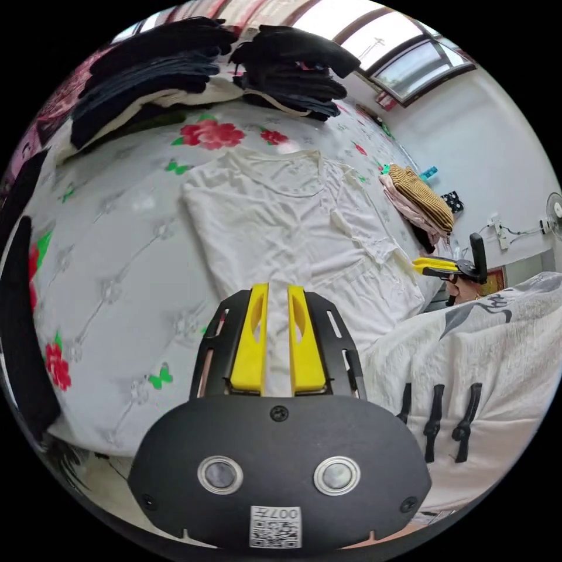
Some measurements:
pixel (401, 224) distance from viewpoint (cm)	46.3
pixel (374, 169) distance from viewpoint (cm)	49.2
pixel (219, 357) distance from viewpoint (cm)	6.9
